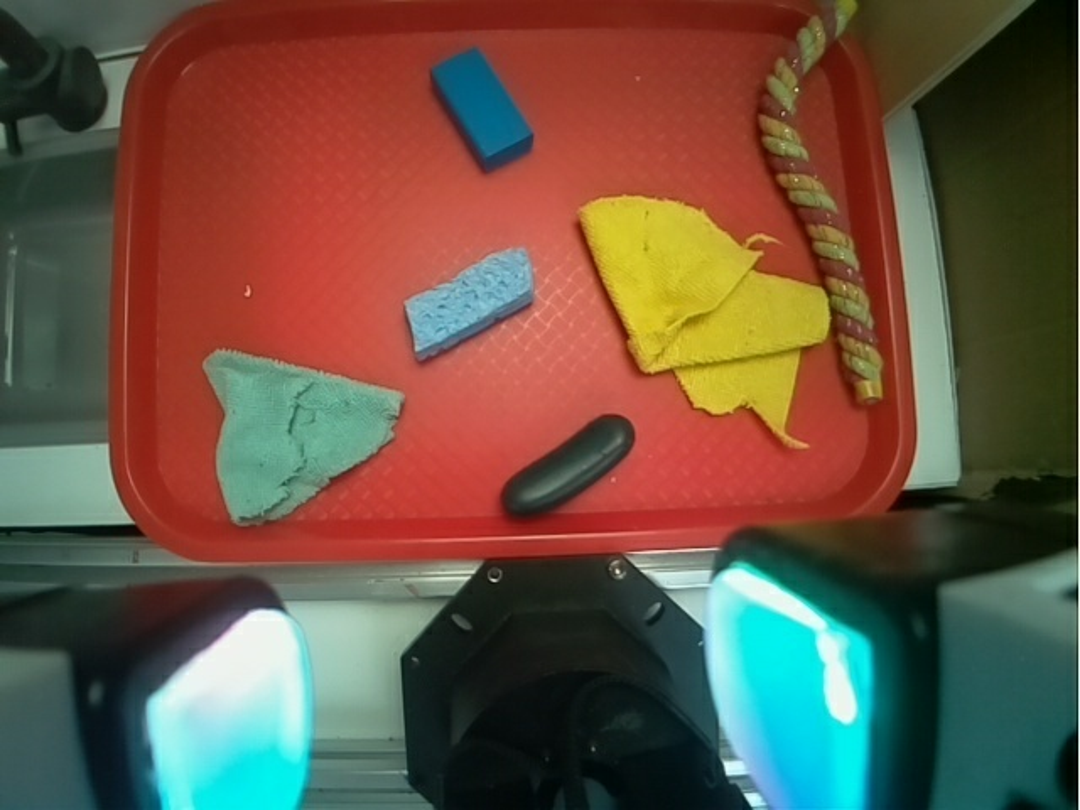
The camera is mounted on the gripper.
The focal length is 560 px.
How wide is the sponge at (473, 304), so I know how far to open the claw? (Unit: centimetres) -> About 2.9 cm across.
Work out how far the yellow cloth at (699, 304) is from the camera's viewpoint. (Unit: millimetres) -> Approximately 271 mm.
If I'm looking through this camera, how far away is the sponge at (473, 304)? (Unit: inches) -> The depth is 10.5 in.
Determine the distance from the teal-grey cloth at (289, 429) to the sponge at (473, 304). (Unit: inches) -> Roughly 4.3 in in a straight line.
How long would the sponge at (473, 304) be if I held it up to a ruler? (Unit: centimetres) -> It's about 6.5 cm long.
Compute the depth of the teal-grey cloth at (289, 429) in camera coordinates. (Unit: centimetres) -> I'd estimate 27.2 cm.
